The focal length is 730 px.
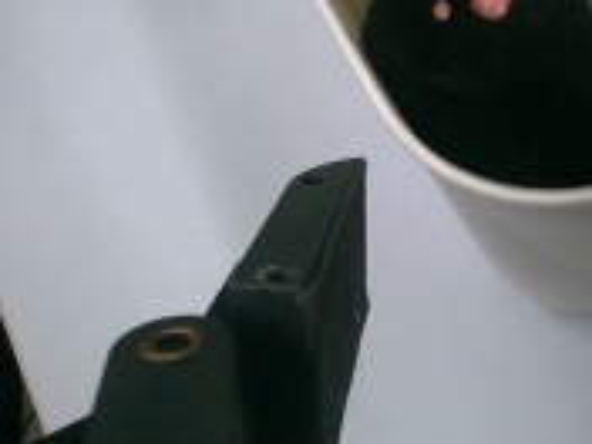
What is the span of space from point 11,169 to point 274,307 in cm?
31.1

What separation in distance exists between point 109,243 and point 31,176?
5.6 cm

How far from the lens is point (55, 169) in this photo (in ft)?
1.15

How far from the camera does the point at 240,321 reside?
76 millimetres

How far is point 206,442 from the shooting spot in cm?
6.0

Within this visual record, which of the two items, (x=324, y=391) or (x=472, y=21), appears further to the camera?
(x=472, y=21)

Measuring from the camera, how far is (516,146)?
147 mm

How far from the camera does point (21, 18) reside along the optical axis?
1.265 feet

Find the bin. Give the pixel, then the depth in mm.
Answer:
(573, 247), 154 mm

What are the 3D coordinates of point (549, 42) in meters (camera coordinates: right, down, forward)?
(0.049, -0.035, 0.135)

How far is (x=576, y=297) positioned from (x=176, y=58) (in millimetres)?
211

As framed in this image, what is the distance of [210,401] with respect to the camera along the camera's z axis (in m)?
0.06

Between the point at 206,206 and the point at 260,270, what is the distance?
0.24 metres

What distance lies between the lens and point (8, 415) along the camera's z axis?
1.517 feet

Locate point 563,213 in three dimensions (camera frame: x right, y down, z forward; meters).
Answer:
(0.048, -0.001, 0.127)

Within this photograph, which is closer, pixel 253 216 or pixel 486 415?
pixel 486 415

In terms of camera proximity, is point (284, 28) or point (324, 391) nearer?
point (324, 391)

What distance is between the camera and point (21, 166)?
0.36m
